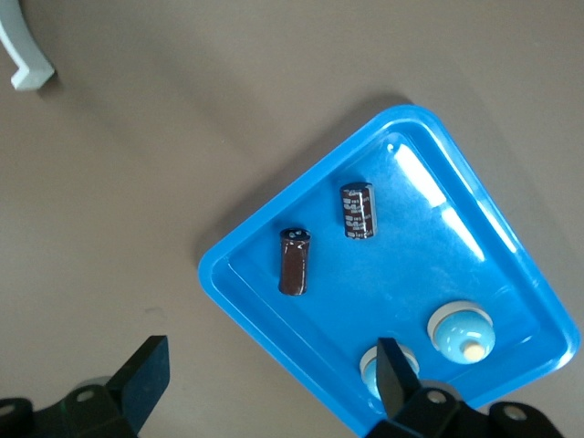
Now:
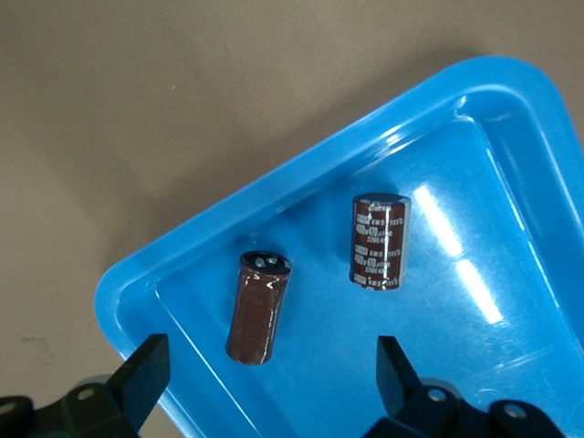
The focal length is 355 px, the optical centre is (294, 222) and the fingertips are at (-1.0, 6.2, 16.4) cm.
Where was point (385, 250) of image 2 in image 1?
[362, 216]
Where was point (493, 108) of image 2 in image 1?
[410, 128]
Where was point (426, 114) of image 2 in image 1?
[372, 139]
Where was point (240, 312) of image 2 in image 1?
[285, 266]
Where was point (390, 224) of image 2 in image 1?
[362, 201]
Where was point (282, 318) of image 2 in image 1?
[309, 265]
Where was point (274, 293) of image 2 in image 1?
[303, 251]
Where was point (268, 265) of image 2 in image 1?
[297, 236]
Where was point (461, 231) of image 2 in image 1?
[406, 197]
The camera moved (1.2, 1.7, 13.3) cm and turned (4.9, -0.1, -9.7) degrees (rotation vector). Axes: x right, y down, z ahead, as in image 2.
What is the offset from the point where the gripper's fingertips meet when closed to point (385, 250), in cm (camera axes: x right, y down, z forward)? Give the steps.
Same point in image 1: (362, 216)
Lens distortion: small
Corrected for the turn = (362, 216) rotated by (-4.9, 0.1, 9.7) degrees = (360, 258)
Parallax in x = 360 - 385 = -25 px
Pixels from centre = 360 - 294 = 66 px
Depth = (focal length * move right - pixels from centre * move ahead) / parallax = (355 * 1.2 - 66 * 13.3) / (-25) = (426 - 877.8) / (-25) = -451.8 / (-25) = 18.1 cm
Right of the camera = (x - centre x) * depth / focal length = (385 - 294) * 18.1 / 355 = 4.6 cm
Down from the camera = (y - centre y) * depth / focal length = (250 - 222) * 18.1 / 355 = 1.4 cm
From the fingertips = (right, down, depth) - fingertips = (4.6, 1.4, 18.1) - (-1.0, 6.2, 16.4) = (5.6, -4.8, 1.7) cm
If I closed now, would that point be between the fingertips? no
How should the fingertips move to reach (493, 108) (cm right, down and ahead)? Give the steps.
Same point in image 1: (410, 128)
Lens distortion: small
Corrected for the turn = (410, 128) rotated by (-4.9, 0.1, 9.7) degrees = (420, 180)
Parallax in x = 420 - 493 = -73 px
Pixels from centre = 420 - 294 = 126 px
Depth = (focal length * move right - pixels from centre * move ahead) / parallax = (355 * 1.2 - 126 * 13.3) / (-73) = (426 - 1675.8) / (-73) = -1249.8 / (-73) = 17.1 cm
Right of the camera ~ 9.7 cm
Down from the camera ~ -5.6 cm
From the fingertips = (right, down, depth) - fingertips = (9.7, -5.6, 17.1) - (-1.0, 6.2, 16.4) = (10.7, -11.8, 0.7) cm
If I closed now, would that point be between the fingertips? no
